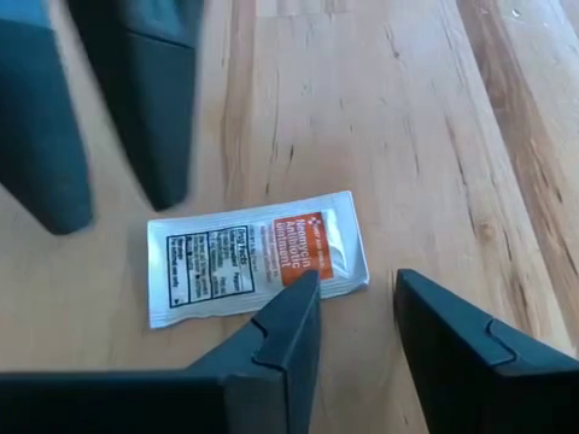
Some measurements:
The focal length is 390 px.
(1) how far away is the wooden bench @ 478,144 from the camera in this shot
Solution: Its depth is about 116mm.
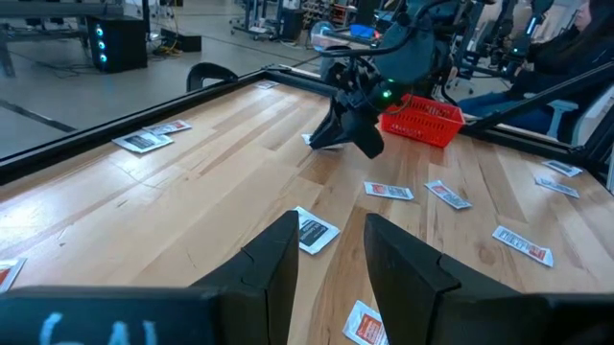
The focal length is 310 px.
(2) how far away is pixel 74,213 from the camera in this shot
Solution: Its depth is about 295mm.
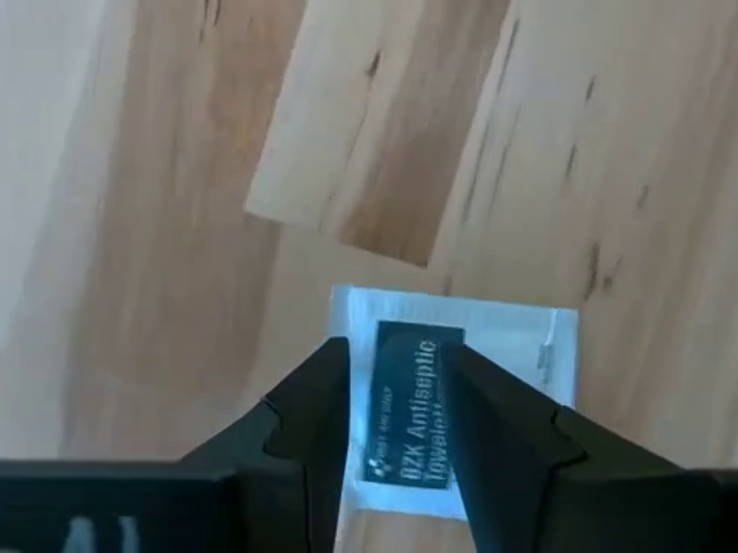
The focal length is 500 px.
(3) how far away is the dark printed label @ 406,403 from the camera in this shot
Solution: Its depth is about 113mm.
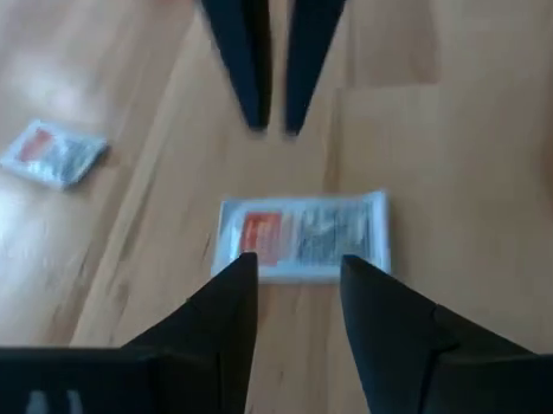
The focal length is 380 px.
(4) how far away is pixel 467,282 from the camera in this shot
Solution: Its depth is about 124mm.
